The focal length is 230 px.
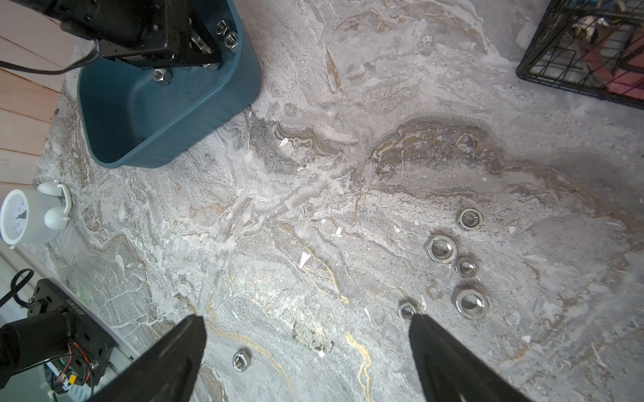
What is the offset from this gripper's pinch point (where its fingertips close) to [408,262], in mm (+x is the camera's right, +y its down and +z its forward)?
(99, 9, 129)

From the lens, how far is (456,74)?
0.22 metres

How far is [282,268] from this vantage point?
26.4 centimetres

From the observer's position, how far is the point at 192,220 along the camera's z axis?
12.19 inches

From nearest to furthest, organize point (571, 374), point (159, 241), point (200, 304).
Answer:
point (571, 374) → point (200, 304) → point (159, 241)

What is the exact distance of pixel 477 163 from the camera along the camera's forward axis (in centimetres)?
21.3

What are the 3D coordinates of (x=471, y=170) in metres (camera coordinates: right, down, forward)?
(0.155, -0.025, 0.214)

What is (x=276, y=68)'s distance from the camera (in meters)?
0.29

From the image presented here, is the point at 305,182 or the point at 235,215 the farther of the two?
the point at 235,215

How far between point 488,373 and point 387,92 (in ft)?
0.79

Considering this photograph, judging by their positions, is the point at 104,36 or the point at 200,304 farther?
the point at 200,304

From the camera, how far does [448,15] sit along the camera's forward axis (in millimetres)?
231

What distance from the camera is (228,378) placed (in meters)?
0.28

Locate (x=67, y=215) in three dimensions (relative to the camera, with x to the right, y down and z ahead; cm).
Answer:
(-41.7, 2.8, 38.8)

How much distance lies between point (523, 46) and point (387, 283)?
0.24 meters

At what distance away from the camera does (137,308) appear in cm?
32.7

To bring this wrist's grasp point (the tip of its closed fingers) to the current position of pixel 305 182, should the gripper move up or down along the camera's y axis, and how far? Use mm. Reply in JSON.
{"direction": "up", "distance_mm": 68}

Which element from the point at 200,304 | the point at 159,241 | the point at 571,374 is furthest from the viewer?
the point at 159,241

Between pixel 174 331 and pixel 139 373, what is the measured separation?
0.060 ft

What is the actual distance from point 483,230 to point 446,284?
0.190ft

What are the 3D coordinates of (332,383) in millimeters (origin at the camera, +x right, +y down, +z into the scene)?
(25, 183, 238)

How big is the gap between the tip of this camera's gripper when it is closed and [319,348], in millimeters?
182

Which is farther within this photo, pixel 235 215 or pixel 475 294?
pixel 235 215

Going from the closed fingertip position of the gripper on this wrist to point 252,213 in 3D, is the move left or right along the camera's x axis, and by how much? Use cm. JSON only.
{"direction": "left", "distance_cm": 7.2}

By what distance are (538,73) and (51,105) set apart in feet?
2.47

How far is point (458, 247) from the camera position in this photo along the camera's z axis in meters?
0.21

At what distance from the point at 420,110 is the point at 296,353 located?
280mm
